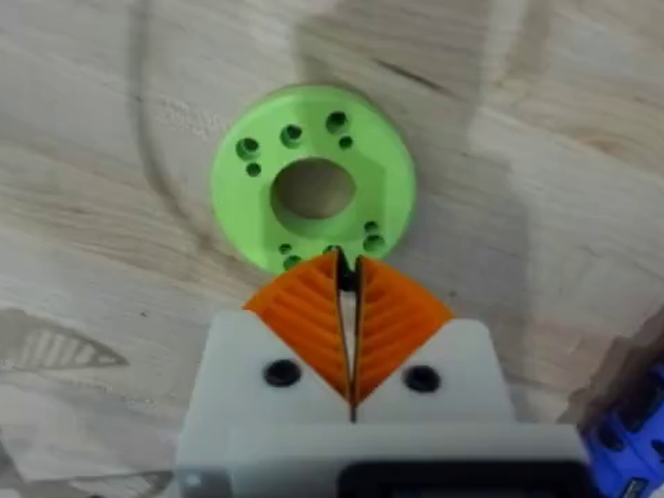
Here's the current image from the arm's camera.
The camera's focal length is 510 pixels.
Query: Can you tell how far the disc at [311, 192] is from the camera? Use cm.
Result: 23.5 centimeters
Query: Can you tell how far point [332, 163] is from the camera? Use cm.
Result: 22.7 centimeters
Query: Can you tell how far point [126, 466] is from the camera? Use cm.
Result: 33.8 centimeters
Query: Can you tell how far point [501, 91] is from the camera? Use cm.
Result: 21.3 centimeters
